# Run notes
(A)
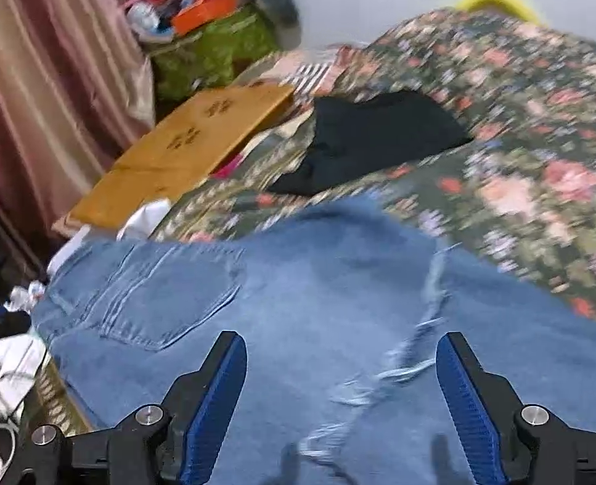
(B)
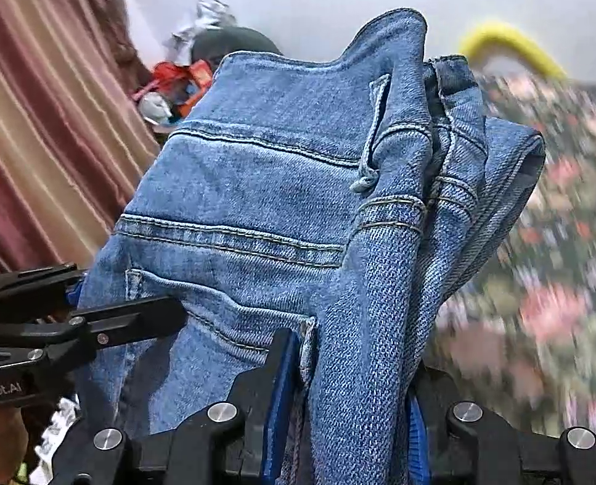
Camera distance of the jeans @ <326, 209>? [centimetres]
Around 13.8 cm.

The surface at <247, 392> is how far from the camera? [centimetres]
Around 8.6 cm.

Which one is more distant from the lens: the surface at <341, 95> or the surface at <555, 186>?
The surface at <555, 186>.

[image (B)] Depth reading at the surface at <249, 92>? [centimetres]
Around 19.0 cm.

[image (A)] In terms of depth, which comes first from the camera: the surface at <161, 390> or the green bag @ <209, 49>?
The surface at <161, 390>.

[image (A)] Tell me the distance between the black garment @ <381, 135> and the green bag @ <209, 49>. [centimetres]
Around 119.9 cm.

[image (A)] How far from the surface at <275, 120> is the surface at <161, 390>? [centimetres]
Around 73.3 cm.

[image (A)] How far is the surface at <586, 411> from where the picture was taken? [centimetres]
Around 15.1 cm.

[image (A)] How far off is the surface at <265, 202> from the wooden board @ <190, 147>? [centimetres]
Around 36.8 cm.

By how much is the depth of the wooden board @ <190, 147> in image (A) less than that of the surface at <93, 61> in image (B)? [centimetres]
78.4 cm.

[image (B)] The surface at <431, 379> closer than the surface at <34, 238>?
Yes.

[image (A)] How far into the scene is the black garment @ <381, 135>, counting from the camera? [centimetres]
Around 53.4 cm.

